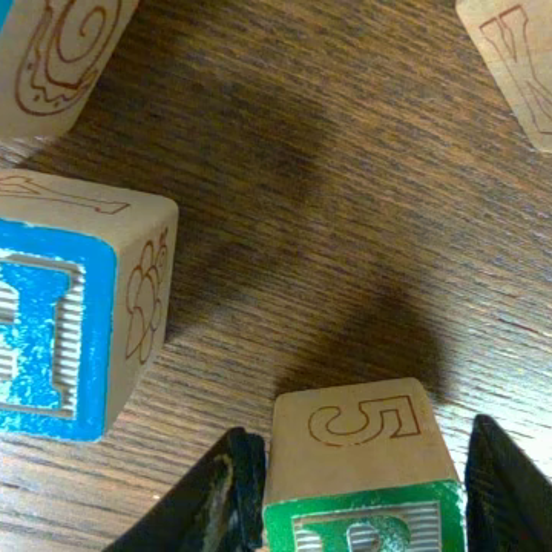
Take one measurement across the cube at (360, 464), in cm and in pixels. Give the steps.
Actual size ~ 2.9 cm
Edges: (269, 466), (450, 464)
Size in pixels = sqrt((450 - 269)**2 + (466 - 464)**2) = 181 px
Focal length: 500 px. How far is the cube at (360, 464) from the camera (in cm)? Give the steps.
Distance = focal length * actual size / size in pixels = 500 * 2.9 / 181 = 8.0 cm
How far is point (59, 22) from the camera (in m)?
0.062
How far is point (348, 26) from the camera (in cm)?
8.2
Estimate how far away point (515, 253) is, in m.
0.096
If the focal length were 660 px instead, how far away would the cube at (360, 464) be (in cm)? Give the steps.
Distance = focal length * actual size / size in pixels = 660 * 2.9 / 181 = 10.6 cm
